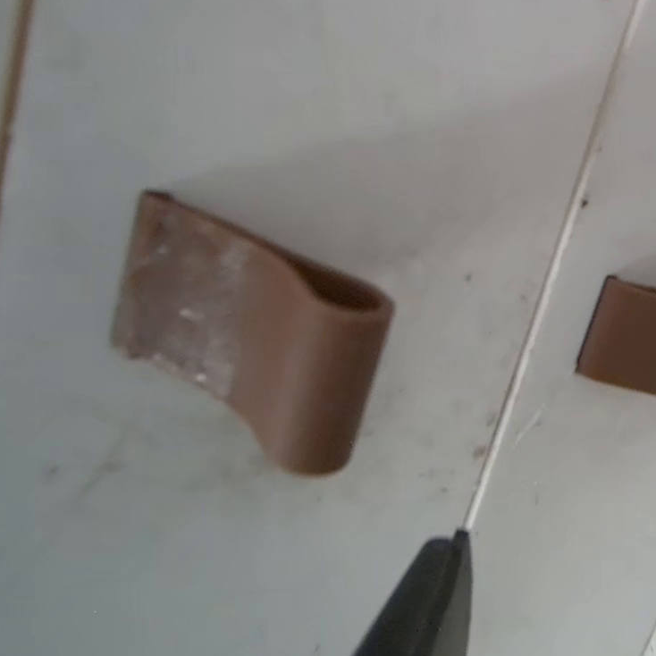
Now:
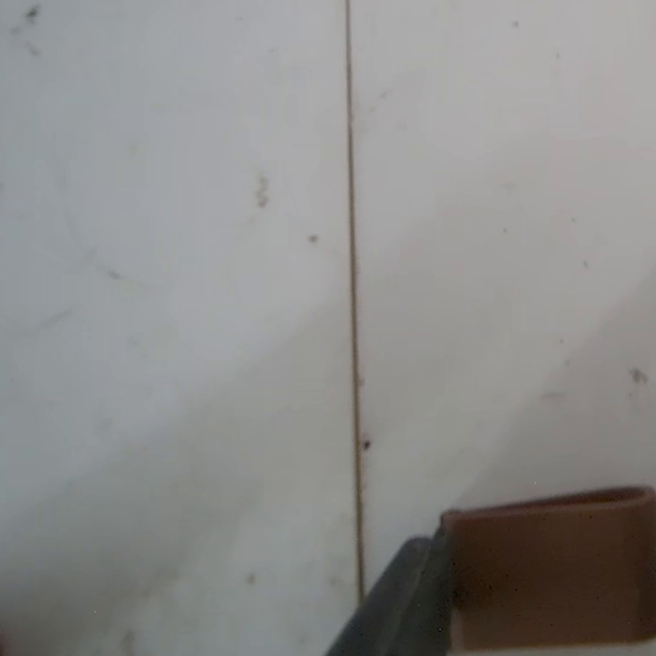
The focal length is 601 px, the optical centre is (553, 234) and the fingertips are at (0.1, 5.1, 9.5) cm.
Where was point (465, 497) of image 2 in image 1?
[625, 269]
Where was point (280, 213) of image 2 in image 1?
out of view
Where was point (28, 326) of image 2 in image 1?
out of view
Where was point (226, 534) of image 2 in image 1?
[461, 234]
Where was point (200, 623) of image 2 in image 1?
[423, 297]
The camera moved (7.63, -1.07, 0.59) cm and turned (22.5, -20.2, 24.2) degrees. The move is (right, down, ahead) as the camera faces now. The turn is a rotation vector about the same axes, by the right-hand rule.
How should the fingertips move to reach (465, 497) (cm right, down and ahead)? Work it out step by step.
In image 1: (625, 269)
Lens distortion: small
With the camera's turn undone = (625, 269) rotated by (-22.5, 20.2, -24.2) degrees = (944, 446)
Shift in x = 944 - 465 = 479 px
Pixels from centre = 944 - 553 = 391 px
Depth = (focal length * move right - pixels from centre * move ahead) / shift = (601 * 7.63 - 391 * 0.59) / 479 = (4585.63 - 230.69) / 479 = 4354.94 / 479 = 9.1 cm
Right of the camera: about -1.3 cm
Down from the camera: about 3.7 cm
Offset = (right, down, depth) - fingertips = (-1.3, 3.7, 9.1) - (0.1, 5.1, 9.5) = (-1.4, -1.4, -0.4) cm
Would closing now pinch that exact spot? maybe
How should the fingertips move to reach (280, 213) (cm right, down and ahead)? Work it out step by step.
In image 1: out of view, so can't triangulate
Depth by eye: about 10.1 cm
Right of the camera = (x - centre x) * depth / focal length = (280 - 553) * 10.1 / 601 = -4.6 cm
Down from the camera = (y - centre y) * depth / focal length = (213 - 234) * 10.1 / 601 = -0.4 cm
Offset = (right, down, depth) - fingertips = (-4.6, -0.4, 10.1) - (0.1, 5.1, 9.5) = (-4.7, -5.5, 0.6) cm
Would closing now pinch that exact spot? no
